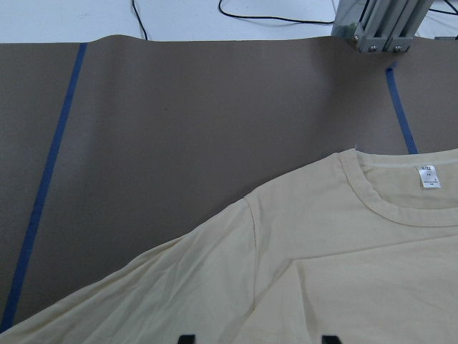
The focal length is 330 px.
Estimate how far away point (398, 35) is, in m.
0.414
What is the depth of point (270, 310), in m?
0.285
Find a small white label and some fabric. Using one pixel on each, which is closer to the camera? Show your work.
Small white label: pixel (430, 179), depth ≈ 34.7 cm
Fabric: pixel (205, 284), depth ≈ 29.6 cm
Comparison: 29.6 < 34.7
Closer to the camera: fabric
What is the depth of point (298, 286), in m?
0.295
